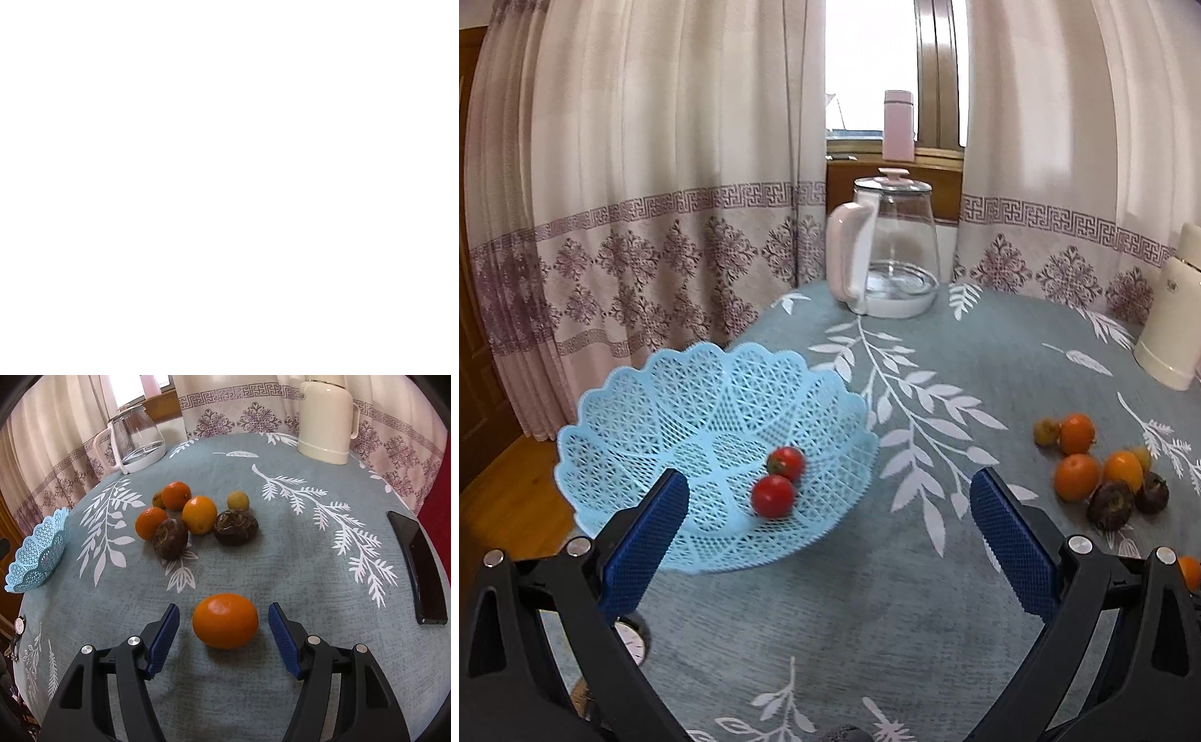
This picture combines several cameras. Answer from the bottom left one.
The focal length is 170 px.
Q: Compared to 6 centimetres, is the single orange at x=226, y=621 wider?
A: nope
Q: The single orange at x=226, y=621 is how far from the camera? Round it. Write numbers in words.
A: nine centimetres
